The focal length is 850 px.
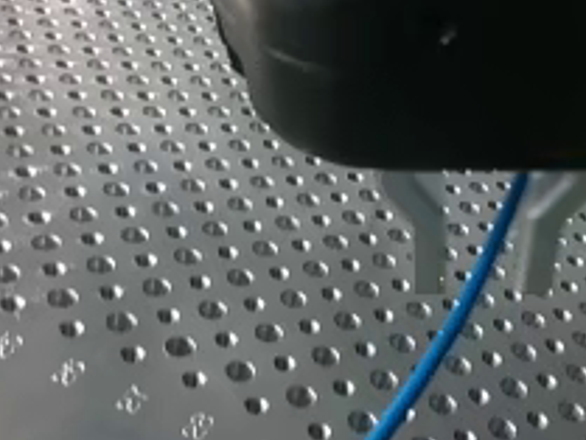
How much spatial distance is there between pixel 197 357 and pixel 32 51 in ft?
0.673

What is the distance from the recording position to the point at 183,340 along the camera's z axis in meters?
0.270

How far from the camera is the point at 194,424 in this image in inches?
9.54

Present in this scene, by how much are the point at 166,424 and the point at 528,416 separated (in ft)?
0.372

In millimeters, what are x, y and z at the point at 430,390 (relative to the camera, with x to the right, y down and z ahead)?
(44, 55, 268)

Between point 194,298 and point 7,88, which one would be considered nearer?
point 194,298

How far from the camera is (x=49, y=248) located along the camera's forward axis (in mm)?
301

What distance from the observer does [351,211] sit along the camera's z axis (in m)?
0.347

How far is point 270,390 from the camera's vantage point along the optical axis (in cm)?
25.7

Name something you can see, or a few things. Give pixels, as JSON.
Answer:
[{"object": "blue cable", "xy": [413, 388]}]

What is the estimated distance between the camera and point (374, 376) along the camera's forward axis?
27.1cm

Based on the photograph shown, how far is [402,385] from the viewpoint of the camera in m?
0.268

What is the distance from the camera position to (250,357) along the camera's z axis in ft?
0.877

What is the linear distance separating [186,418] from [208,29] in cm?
27.3

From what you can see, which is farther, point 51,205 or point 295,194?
point 295,194

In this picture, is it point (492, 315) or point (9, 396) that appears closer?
point (9, 396)

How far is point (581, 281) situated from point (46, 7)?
0.967 feet

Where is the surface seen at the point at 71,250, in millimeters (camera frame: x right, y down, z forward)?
(-73, 10, 297)
